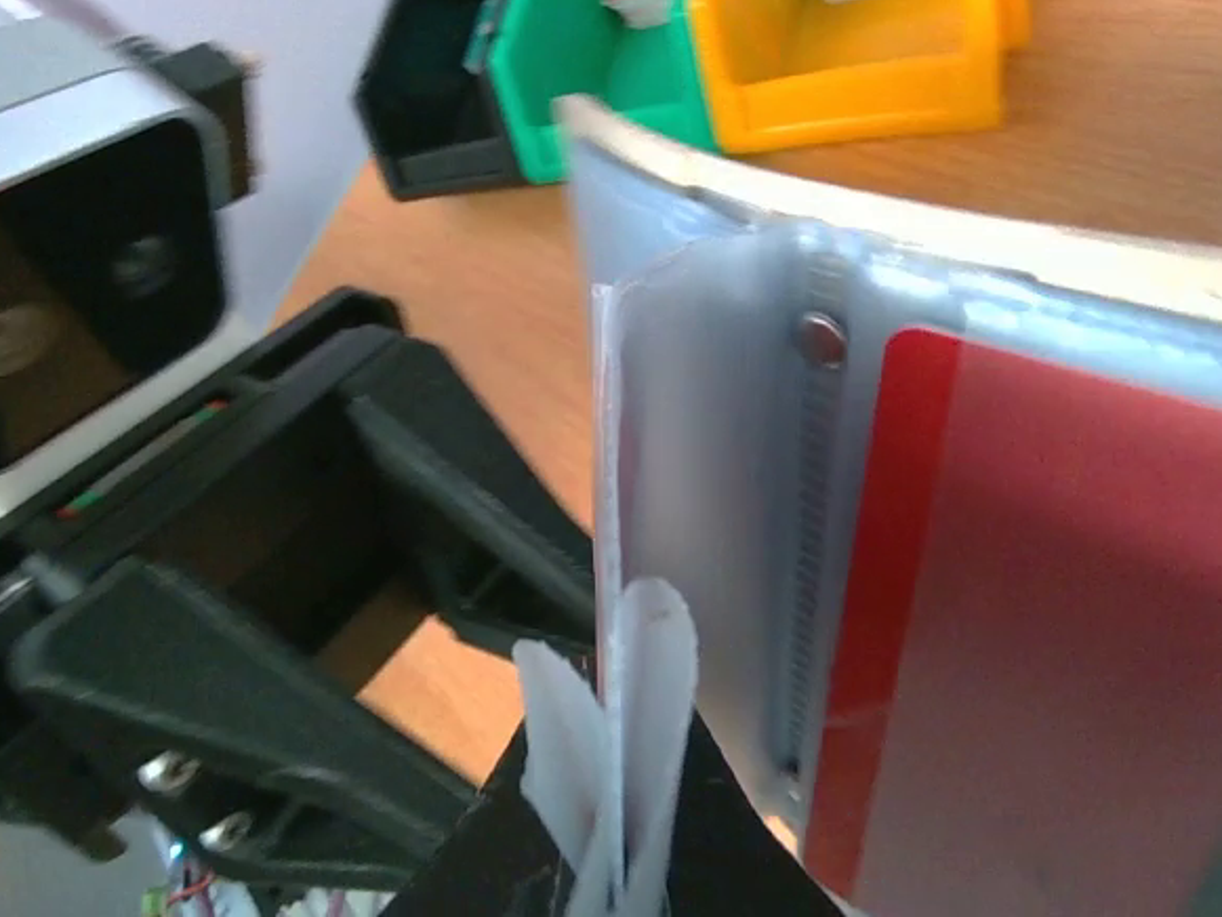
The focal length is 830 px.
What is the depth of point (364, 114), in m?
0.50
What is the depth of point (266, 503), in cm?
13.4
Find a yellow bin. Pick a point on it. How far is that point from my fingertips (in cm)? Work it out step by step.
Where the fingertips would meet: pixel (611, 699), depth ~ 9.5 cm
Yellow bin: pixel (890, 76), depth ~ 31.9 cm
Forward = object depth - fingertip depth = 31.9 - 9.5 = 22.4 cm
Right of the fingertips ~ 11.0 cm
Down from the fingertips ~ -16.2 cm
Distance = sqrt(forward**2 + right**2 + down**2) = sqrt(22.4**2 + 11.0**2 + (-16.2)**2) = 29.8 cm
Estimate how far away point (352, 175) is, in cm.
68.5
